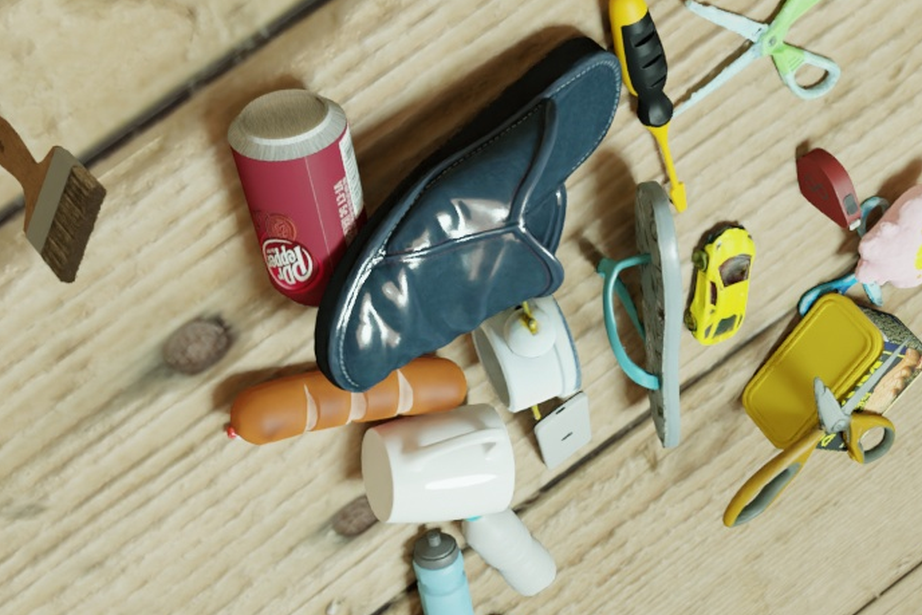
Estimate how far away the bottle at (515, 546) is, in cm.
101.0
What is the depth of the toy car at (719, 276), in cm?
96.4
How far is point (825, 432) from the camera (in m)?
1.047
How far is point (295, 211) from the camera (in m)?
0.656
